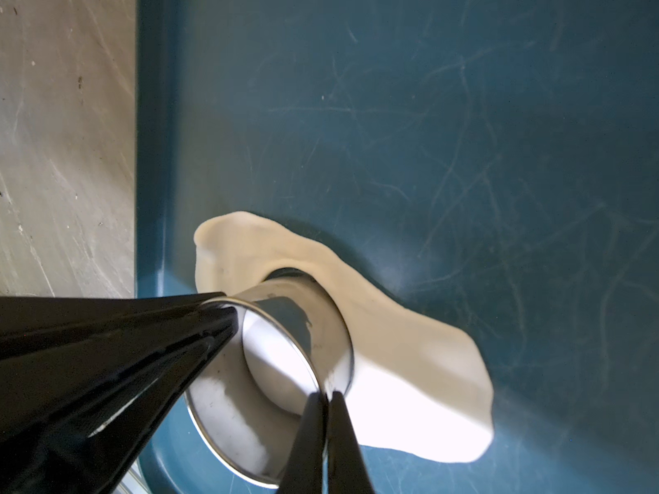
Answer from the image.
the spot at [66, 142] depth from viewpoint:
7.4 inches
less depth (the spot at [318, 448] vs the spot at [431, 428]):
The spot at [318, 448]
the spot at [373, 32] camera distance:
4.0 inches
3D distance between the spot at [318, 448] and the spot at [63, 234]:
10.2 inches
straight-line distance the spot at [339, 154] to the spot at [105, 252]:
7.4 inches
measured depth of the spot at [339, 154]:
4.5 inches
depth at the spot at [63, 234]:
8.4 inches
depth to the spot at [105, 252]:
7.7 inches
